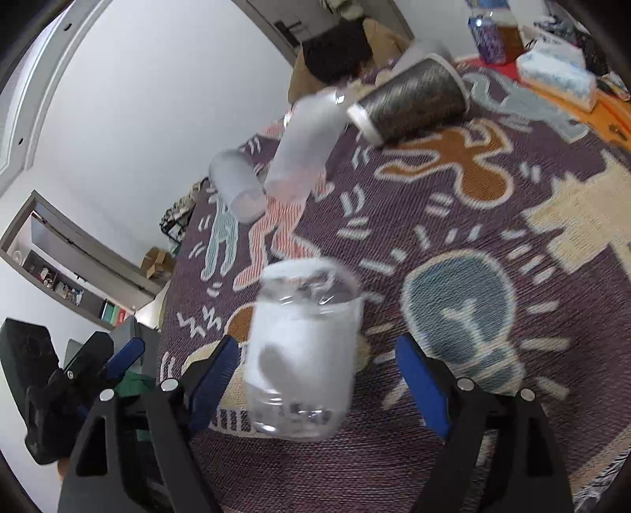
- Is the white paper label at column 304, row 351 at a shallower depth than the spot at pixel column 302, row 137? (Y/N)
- Y
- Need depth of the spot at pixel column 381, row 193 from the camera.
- 23.2 cm
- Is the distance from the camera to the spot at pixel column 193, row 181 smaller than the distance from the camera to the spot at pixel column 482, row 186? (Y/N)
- N
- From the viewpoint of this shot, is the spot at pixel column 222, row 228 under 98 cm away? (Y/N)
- Y
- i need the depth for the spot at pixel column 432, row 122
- 24.5 cm
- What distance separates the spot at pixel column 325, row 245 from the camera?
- 23.8 cm
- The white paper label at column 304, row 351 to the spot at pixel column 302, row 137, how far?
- 27.7 cm
